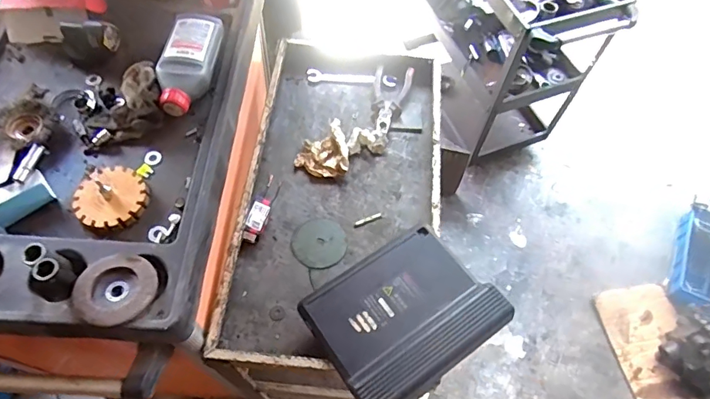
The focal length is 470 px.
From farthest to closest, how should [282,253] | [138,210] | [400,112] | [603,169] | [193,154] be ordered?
[603,169] → [400,112] → [282,253] → [193,154] → [138,210]

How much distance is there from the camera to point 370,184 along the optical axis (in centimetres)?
86.2

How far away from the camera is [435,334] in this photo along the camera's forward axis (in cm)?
64.4

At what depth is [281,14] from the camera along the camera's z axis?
37.75 inches

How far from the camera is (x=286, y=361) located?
66.1cm

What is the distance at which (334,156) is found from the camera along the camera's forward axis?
2.770ft

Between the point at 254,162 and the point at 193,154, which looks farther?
the point at 254,162

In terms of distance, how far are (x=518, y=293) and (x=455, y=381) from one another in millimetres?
330

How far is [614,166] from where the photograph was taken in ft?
5.176

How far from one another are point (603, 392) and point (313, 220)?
1014 mm

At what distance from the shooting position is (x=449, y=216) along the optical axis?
1.491m

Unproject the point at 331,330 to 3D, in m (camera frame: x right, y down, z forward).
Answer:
(-0.033, 0.186, 0.668)

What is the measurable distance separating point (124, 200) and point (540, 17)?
0.955 metres

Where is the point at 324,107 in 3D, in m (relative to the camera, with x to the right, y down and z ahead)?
(-0.061, -0.181, 0.921)

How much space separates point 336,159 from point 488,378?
83.8cm

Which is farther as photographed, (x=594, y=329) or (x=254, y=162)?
(x=594, y=329)

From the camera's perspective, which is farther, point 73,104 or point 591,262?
point 591,262

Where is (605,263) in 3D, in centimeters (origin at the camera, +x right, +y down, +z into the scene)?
(76.9, 19.6, 143.7)

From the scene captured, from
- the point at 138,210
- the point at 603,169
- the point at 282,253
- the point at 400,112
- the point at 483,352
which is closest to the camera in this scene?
the point at 138,210

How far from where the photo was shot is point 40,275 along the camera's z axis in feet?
1.674

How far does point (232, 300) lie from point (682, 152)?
167.2 cm

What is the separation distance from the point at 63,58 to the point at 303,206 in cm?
42.8

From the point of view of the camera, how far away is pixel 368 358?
0.648 m
